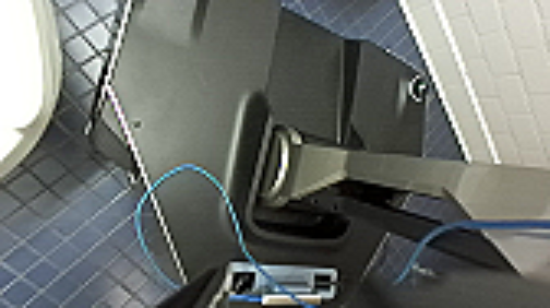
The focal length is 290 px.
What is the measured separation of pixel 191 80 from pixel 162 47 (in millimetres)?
59

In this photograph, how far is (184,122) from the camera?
425 millimetres

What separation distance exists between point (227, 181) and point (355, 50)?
1.308 feet

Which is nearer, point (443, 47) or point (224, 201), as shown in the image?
point (224, 201)

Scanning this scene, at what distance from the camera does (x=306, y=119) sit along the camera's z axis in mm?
565

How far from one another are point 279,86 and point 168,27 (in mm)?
213

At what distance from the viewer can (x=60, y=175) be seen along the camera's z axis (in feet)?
2.04

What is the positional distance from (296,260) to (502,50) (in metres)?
0.96

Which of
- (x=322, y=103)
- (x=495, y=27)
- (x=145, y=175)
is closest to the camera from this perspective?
(x=145, y=175)

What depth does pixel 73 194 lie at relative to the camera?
0.64m

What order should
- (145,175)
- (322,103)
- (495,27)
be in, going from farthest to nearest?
(495,27) > (322,103) > (145,175)

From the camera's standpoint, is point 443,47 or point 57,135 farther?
point 443,47

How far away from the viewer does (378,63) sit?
0.63 m

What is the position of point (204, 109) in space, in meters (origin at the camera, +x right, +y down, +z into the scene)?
(-0.101, -0.080, 0.441)

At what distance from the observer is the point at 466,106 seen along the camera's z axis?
1.13 metres

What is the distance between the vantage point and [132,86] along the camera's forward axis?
39.5cm

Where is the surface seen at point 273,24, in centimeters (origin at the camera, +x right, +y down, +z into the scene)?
(0.3, -24.3, 51.4)

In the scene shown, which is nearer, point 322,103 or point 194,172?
point 194,172

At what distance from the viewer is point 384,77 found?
24.95 inches

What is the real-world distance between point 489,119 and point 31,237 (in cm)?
145.6

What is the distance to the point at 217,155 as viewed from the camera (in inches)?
17.52

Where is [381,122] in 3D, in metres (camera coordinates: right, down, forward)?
(0.234, -0.085, 0.622)

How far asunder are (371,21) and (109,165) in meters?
0.90
